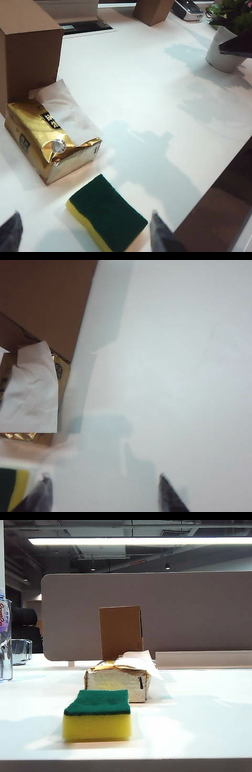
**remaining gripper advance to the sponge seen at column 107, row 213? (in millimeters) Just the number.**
173

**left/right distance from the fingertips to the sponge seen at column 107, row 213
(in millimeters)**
right by 5

